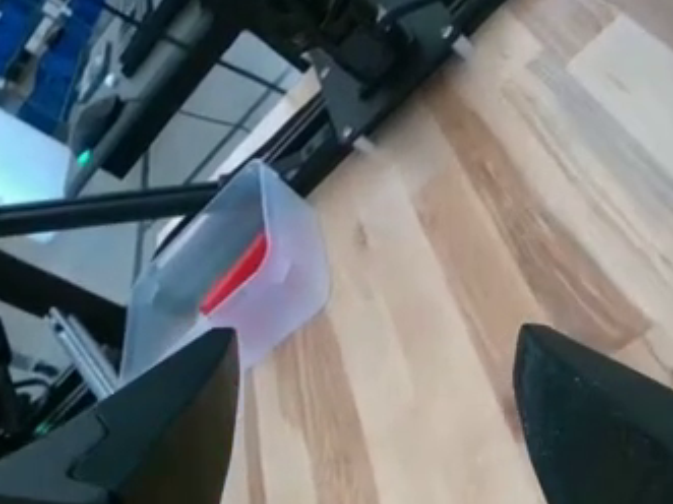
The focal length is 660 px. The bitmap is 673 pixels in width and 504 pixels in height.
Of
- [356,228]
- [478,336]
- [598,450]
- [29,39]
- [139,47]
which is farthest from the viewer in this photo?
[29,39]

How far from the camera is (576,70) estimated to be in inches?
16.06

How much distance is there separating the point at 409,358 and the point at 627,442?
0.329 metres

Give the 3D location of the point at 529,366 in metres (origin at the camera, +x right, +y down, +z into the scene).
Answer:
(0.029, 0.017, 0.100)

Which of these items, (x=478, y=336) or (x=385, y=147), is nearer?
(x=478, y=336)

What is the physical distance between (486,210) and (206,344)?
33.4cm

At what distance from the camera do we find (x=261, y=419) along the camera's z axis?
0.482 meters

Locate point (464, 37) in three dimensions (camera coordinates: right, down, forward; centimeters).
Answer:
(9.8, -16.4, 50.7)

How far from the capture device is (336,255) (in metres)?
0.507

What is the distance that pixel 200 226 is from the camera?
582mm

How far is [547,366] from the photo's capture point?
92mm

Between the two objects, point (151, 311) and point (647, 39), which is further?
point (151, 311)

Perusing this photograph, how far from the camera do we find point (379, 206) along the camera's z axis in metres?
0.496

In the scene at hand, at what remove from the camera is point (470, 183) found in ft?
1.415

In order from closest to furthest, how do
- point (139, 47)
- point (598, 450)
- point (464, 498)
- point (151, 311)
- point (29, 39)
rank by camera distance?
point (598, 450) → point (464, 498) → point (151, 311) → point (139, 47) → point (29, 39)

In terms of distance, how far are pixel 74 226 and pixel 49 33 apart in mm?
4840

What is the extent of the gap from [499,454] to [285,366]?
20.2 cm

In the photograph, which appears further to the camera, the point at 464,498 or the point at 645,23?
the point at 645,23

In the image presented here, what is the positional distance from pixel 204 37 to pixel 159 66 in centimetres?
8.1

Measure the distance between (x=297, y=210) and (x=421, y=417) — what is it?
0.210 m

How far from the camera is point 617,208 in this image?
1.117 feet

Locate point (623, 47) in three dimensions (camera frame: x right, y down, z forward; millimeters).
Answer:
(167, -119, 387)

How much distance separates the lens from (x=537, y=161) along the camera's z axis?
39.6 centimetres
